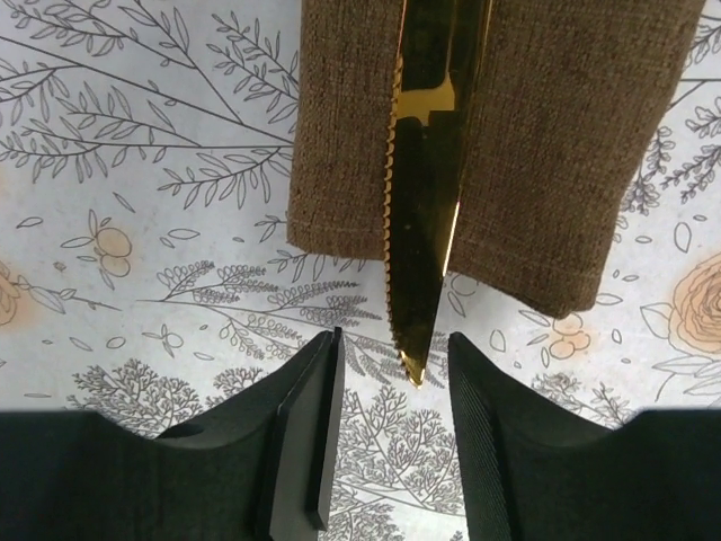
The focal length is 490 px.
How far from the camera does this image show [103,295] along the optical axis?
0.160 m

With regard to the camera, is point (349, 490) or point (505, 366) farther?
point (349, 490)

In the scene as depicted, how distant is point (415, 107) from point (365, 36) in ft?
0.058

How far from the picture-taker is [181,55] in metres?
0.125

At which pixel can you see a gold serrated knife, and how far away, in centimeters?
[427, 215], 11.7 centimeters

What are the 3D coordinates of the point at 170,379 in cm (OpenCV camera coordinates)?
(-6.6, 3.8, 17.3)

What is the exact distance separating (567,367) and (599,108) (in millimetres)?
93

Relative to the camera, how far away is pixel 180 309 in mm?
159

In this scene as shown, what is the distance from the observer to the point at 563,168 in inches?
4.00

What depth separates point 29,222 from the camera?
150 millimetres

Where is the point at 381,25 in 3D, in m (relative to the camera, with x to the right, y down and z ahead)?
(0.004, -0.050, 0.100)

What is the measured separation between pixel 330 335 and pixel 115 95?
0.085 m

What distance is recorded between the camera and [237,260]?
5.90 inches

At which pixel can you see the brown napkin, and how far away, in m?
(586, 135), 0.097 m

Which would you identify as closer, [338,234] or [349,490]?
[338,234]

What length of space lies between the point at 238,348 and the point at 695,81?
153mm

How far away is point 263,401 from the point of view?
9.0 centimetres

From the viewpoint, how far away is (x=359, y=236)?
122mm

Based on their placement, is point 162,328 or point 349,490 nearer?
point 162,328
